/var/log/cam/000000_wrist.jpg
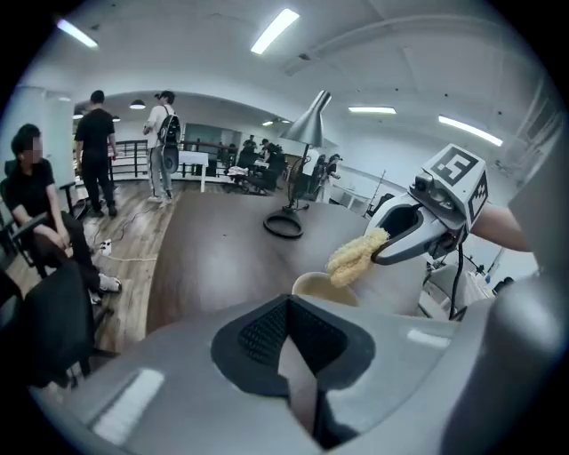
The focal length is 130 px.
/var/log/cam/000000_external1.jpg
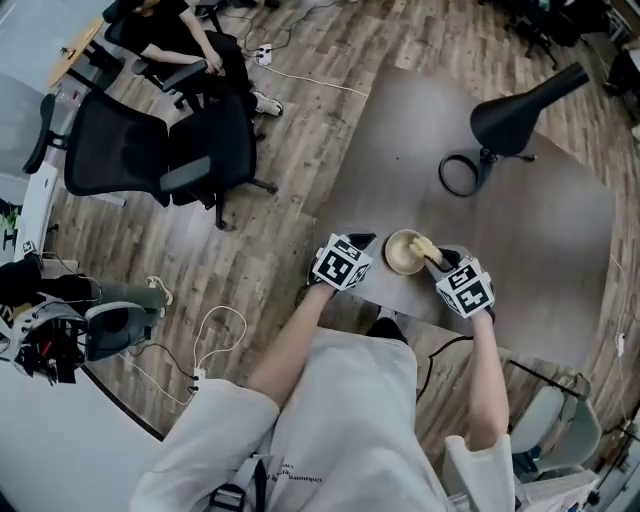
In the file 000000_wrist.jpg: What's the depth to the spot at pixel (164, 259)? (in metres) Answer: 0.207 metres
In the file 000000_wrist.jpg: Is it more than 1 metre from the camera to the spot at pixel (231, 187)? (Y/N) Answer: Y
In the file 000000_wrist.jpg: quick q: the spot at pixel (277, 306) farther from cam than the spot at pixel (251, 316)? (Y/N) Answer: Y
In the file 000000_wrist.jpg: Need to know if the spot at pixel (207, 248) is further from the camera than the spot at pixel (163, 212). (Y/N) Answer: N
